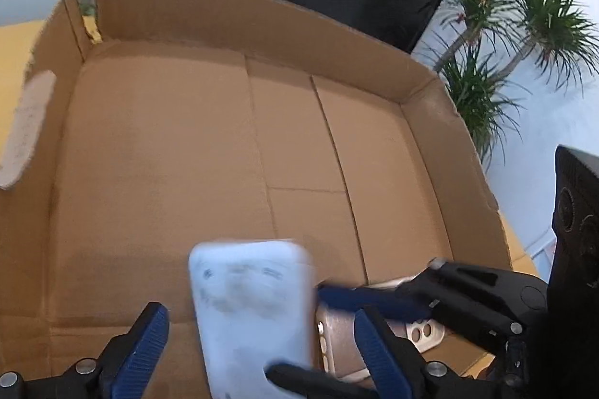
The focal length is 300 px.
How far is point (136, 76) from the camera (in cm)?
22.9
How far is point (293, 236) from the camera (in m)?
0.25
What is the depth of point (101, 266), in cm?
18.2
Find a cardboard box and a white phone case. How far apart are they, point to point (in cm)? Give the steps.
Cardboard box: pixel (217, 112), depth ≈ 25.7 cm
White phone case: pixel (252, 290), depth ≈ 18.1 cm
Gap in the image plane ≈ 14.7 cm
Depth gap = 25.7 - 18.1 = 7.6 cm
Straight-line distance = √(gap in the image plane² + depth gap²) = √(14.7² + 7.6²) = 16.5 cm
